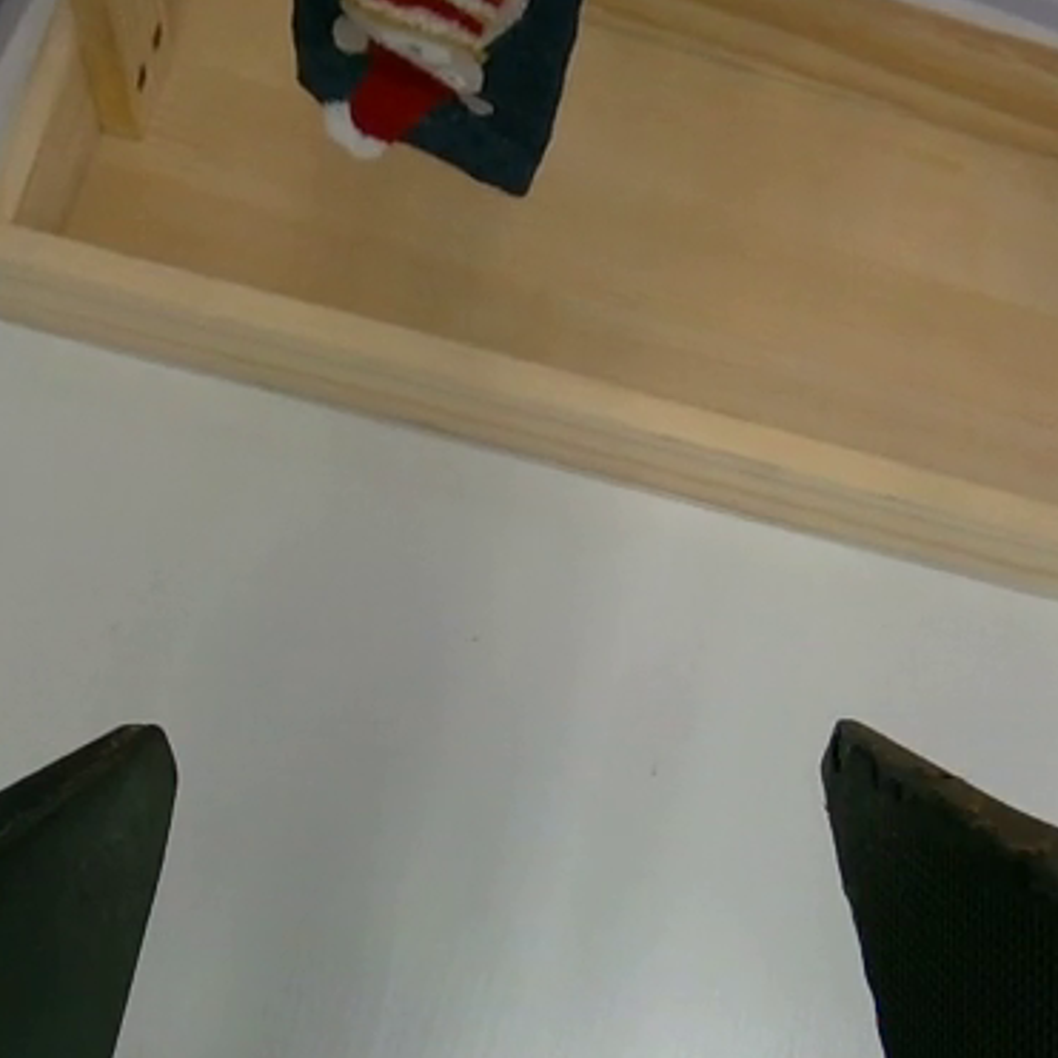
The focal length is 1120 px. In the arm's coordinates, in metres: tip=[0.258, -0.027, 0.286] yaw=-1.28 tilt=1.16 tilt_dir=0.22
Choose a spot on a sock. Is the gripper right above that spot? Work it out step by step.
Sock: at (437, 29)
Spot straight below the gripper: (373, 871)
Offset right in the picture ≈ -0.001 m
Offset up in the picture ≈ 0.182 m
Picture right, in the arm's axes = (cos(yaw), sin(yaw)) = (cos(-1.28), sin(-1.28)) = (0.287, -0.958)
Picture up, in the arm's axes = (-sin(yaw), cos(yaw)) = (0.958, 0.287)
Move = offset right · picture right + offset up · picture up = -0.001 · (0.287, -0.958) + 0.182 · (0.958, 0.287) = (0.174, 0.053) m
Target = tip + move = (0.258, -0.027) + (0.174, 0.053) = (0.432, 0.026) m
Distance to move = √(0.174² + 0.053²) = 0.182 m
Lined up (within 0.02 m)? 0.182 ≥ 0.02, so no
